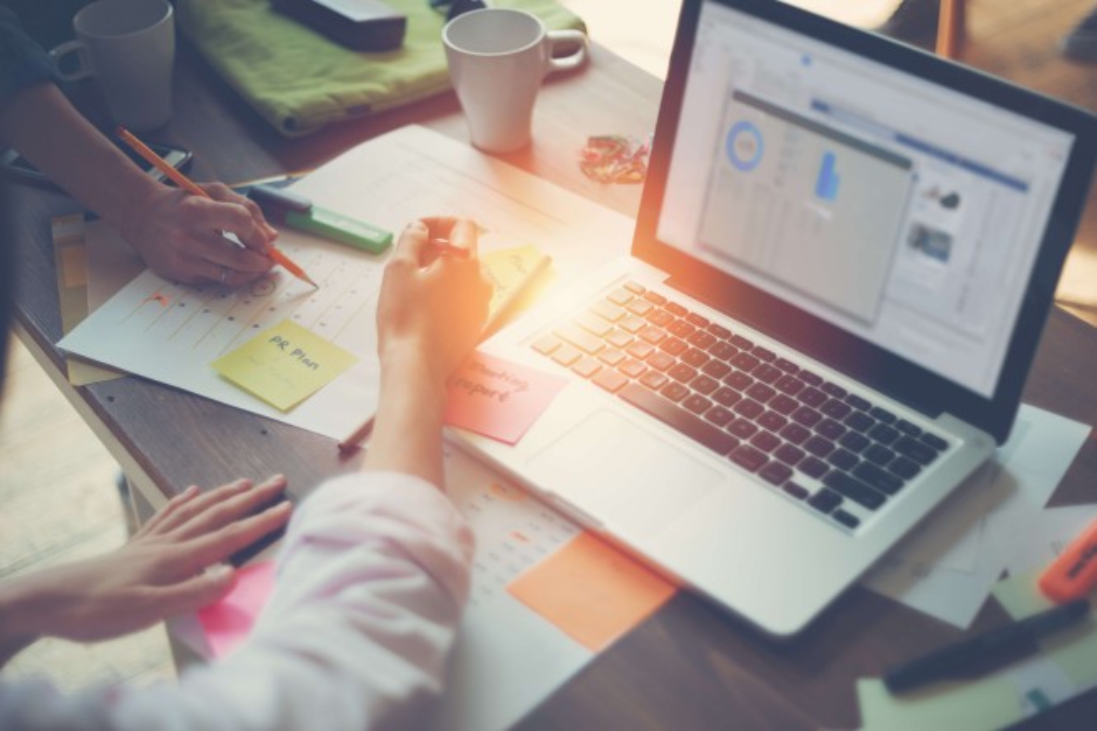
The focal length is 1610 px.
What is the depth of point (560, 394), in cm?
104.1
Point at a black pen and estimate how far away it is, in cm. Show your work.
Pixel: (982, 649)
Edge pixels: (886, 685), (1087, 608)
Size in the image = sqrt((1087 - 886)**2 + (685 - 608)**2) = 215 px
True size ~ 12.1 cm
Depth = focal length * true size / size in the image = 1610 * 12.1 / 215 = 90.6 cm
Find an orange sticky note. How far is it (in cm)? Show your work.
Pixel: (592, 591)
Edge pixels: (509, 585), (669, 598)
Size in the image = sqrt((669 - 509)**2 + (598 - 585)**2) = 161 px
True size ~ 9.4 cm
Depth = focal length * true size / size in the image = 1610 * 9.4 / 161 = 94.0 cm
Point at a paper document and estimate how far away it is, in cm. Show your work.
Pixel: (345, 275)
Edge pixels: (68, 349), (567, 191)
Size in the image = sqrt((567 - 68)**2 + (349 - 191)**2) = 523 px
True size ~ 38.0 cm
Depth = focal length * true size / size in the image = 1610 * 38.0 / 523 = 117.0 cm
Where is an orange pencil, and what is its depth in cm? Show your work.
Pixel: (201, 193)
Edge pixels: (116, 129), (318, 287)
Size in the image = sqrt((318 - 116)**2 + (287 - 129)**2) = 256 px
True size ~ 18.7 cm
Depth = focal length * true size / size in the image = 1610 * 18.7 / 256 = 117.6 cm
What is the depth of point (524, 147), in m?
1.31
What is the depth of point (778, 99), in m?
1.02
